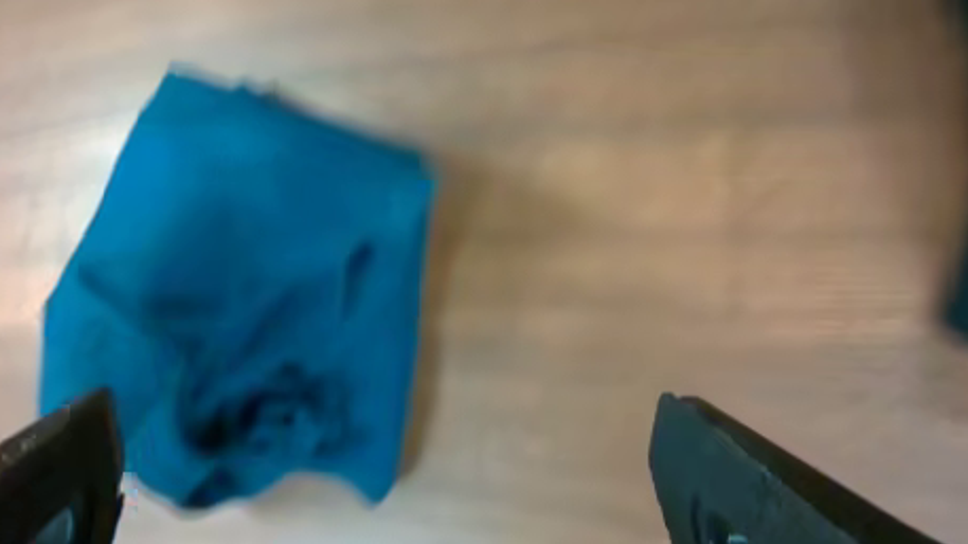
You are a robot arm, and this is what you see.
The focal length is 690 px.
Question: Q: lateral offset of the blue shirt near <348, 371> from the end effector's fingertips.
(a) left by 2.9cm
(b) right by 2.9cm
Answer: a

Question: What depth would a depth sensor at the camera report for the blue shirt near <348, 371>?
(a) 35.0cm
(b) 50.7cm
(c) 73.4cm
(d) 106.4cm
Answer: a

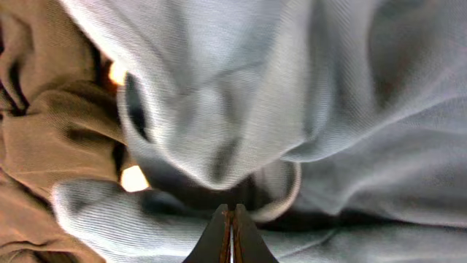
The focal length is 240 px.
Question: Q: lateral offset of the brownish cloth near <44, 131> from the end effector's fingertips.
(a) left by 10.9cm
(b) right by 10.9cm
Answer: a

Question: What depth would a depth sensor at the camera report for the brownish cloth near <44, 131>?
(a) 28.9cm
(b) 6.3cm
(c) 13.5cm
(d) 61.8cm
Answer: c

